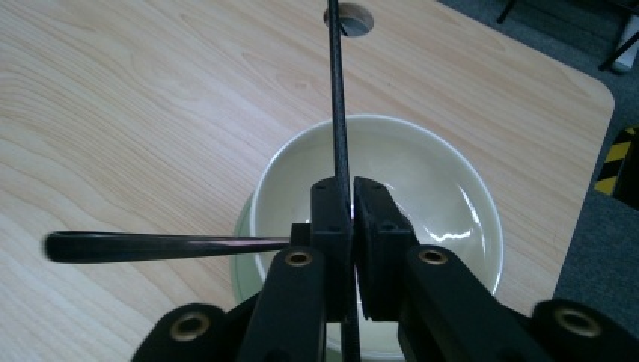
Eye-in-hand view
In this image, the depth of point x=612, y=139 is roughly 1136 mm.
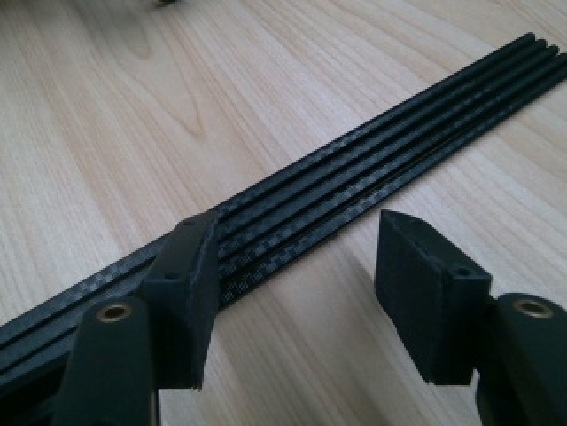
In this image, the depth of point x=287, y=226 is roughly 119 mm.
